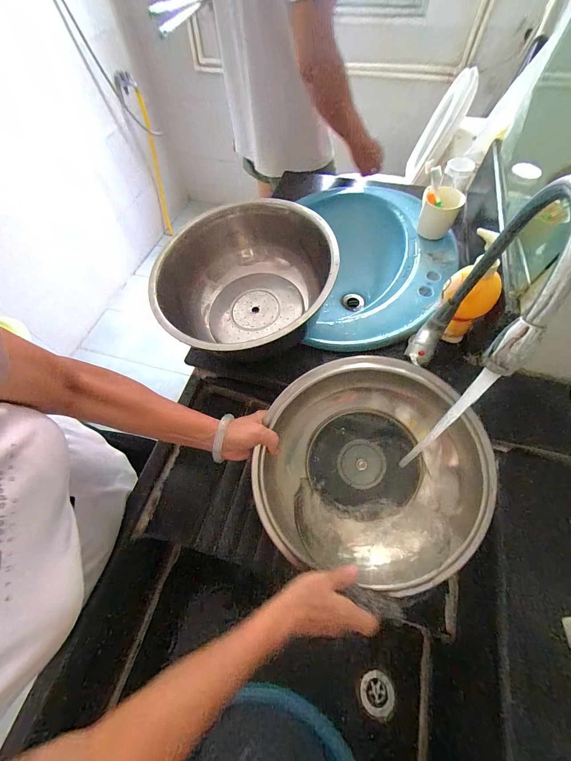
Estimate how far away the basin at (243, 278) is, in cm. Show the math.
Edges: (148, 280), (335, 278)
Real span ≈ 33.6 cm
Span in pixels = √((335 − 148)² + (280 − 278)²) = 187 px
Focal length ≈ 290 px
Distance from the camera = focal length × real span / span in pixels = 290 × 33.6 / 187 = 52.1 cm
